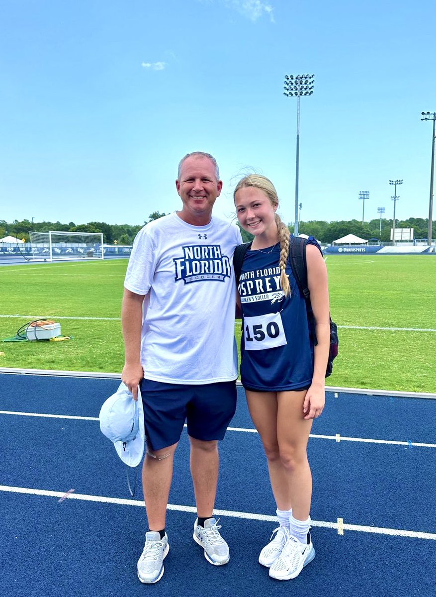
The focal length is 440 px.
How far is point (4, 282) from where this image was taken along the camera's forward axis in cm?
1731

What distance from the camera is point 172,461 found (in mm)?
2146

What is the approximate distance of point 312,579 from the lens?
2090 millimetres

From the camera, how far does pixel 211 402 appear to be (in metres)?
2.12

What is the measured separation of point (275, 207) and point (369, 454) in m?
2.16

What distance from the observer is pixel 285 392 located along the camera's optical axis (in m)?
1.98

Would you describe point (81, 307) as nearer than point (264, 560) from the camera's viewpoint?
No

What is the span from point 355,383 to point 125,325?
3.56m

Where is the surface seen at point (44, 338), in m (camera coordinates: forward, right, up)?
(7.25, -2.88, -0.66)

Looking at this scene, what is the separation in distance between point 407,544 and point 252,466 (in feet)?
3.60

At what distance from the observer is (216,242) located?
2119 millimetres

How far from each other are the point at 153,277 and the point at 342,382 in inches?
138

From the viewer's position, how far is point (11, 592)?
6.52 feet

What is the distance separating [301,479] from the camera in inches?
81.4

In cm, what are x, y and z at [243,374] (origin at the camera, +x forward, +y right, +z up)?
(210, 12, -37)

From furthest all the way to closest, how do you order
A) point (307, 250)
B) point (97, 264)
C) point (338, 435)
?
point (97, 264) → point (338, 435) → point (307, 250)

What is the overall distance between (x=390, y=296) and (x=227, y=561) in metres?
11.3

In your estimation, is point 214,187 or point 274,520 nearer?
point 214,187

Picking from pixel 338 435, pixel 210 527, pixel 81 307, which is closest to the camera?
pixel 210 527

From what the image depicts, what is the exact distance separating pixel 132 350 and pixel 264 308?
65 cm

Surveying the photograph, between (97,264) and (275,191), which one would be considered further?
(97,264)

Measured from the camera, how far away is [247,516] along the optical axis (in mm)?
2584

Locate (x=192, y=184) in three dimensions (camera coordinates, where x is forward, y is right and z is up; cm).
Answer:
(203, -12, 53)
